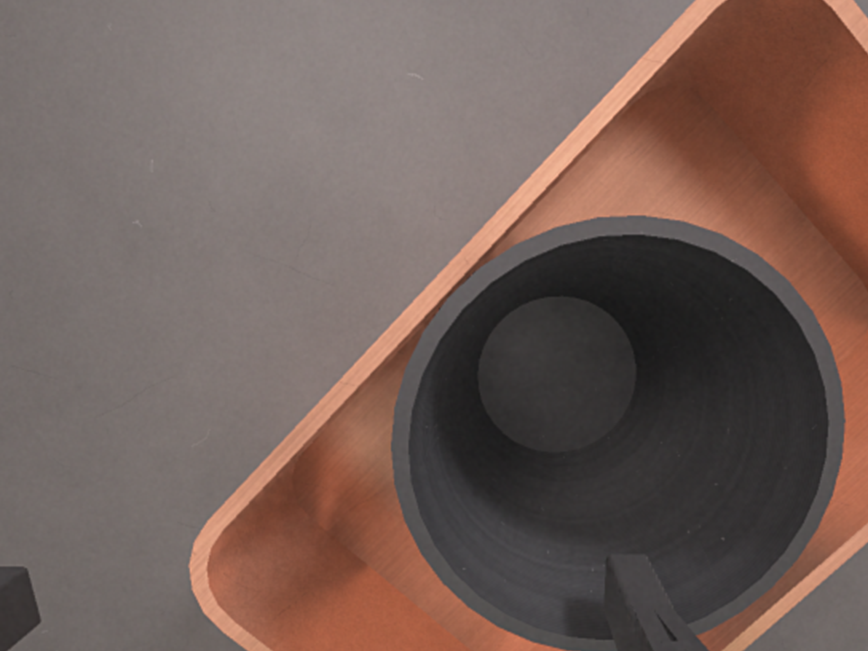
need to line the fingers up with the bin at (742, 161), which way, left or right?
right
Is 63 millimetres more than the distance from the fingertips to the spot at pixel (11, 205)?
no
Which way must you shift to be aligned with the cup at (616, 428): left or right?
right
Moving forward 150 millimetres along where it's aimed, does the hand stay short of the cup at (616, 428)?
no
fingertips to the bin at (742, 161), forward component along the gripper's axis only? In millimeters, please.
roughly 79 millimetres
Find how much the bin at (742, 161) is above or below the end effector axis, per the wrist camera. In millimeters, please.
up by 90 millimetres
